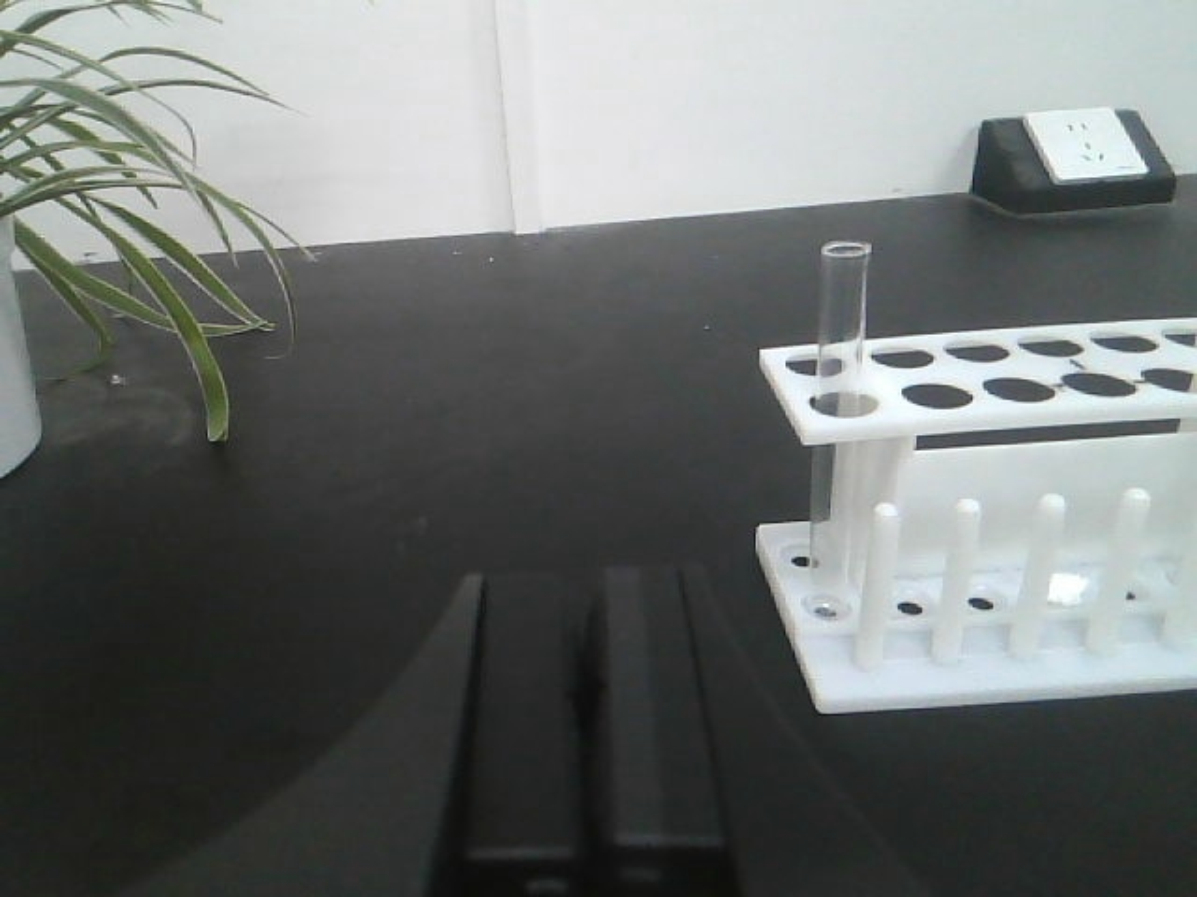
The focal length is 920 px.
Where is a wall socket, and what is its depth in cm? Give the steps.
Location: (1081, 144)
Opposite edges: (1037, 149), (1130, 140)
Apparent span = √((1130 − 1037)² + (149 − 140)²) = 93 px
Actual span ≈ 8.7 cm
Distance from the camera = focal length × actual span / apparent span = 920 × 8.7 / 93 = 86.1 cm
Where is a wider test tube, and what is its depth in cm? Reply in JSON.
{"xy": [846, 256], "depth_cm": 30.6}
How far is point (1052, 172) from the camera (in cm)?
82.8
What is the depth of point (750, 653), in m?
0.352
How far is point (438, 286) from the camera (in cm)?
74.2
